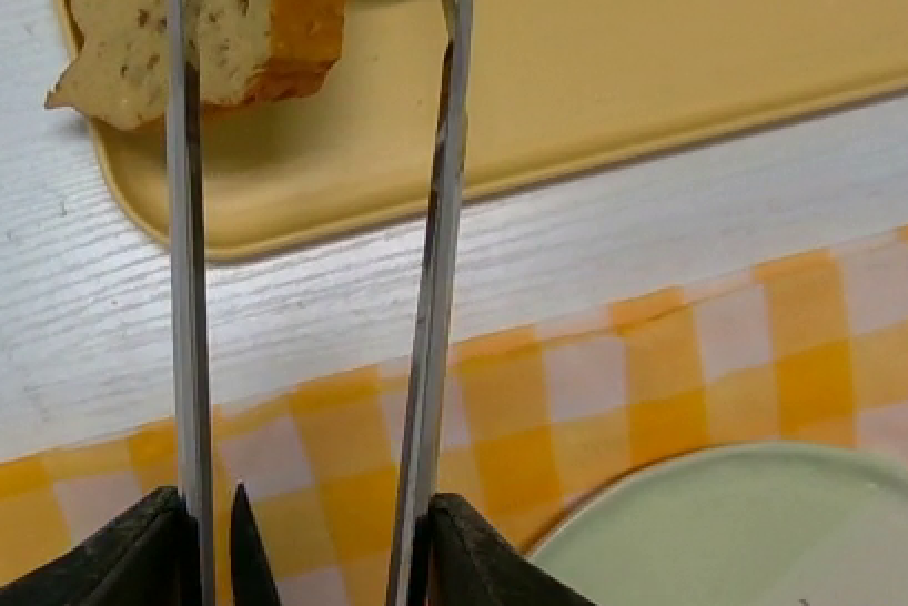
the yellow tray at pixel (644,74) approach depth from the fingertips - 17.4 cm.
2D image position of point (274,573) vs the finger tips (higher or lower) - Lower.
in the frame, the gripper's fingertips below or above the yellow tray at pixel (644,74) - Below.
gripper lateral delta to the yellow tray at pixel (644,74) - Right: 10.1 cm.
